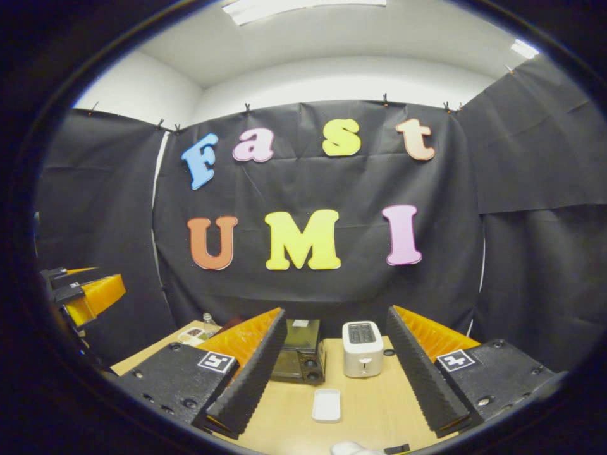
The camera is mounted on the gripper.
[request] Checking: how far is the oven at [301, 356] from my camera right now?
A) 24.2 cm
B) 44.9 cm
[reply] B
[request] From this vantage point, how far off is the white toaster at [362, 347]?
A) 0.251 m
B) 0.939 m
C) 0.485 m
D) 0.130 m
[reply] C
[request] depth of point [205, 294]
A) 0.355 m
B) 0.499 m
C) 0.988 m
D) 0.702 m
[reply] C
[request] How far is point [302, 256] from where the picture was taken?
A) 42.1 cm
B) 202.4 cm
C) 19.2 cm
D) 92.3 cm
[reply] D
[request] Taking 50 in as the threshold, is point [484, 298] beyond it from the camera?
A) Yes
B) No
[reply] B
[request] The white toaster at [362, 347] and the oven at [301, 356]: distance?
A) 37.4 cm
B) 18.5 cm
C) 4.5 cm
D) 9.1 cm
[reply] B
